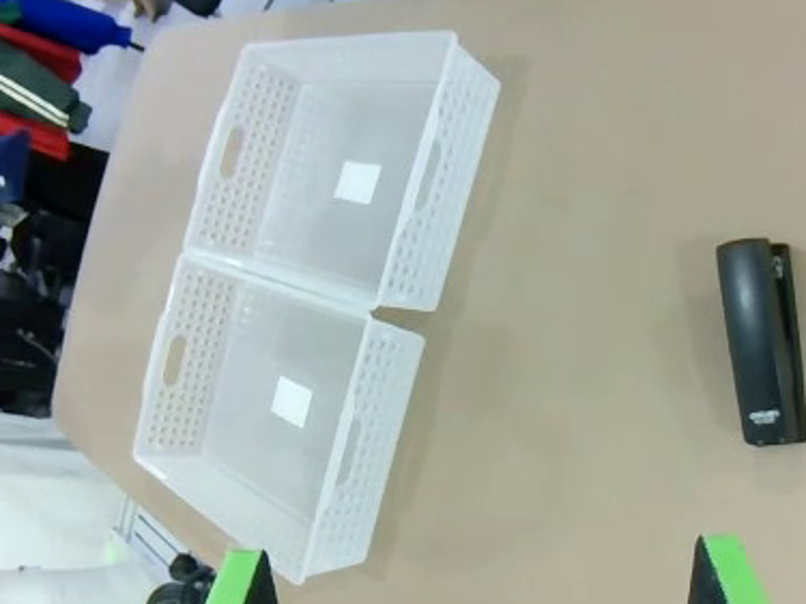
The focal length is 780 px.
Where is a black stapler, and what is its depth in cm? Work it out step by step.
Pixel: (755, 265)
Edge pixels: (751, 238), (774, 443)
Apparent span = √((774 - 751)² + (443 - 238)²) = 206 px
True span ≈ 11.4 cm
Depth = focal length · true span / apparent span = 780 · 11.4 / 206 = 43.2 cm
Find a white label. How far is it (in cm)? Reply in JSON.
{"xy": [357, 179], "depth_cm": 69.0}
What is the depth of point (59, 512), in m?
2.002
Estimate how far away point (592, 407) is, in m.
0.515
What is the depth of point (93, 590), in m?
0.977
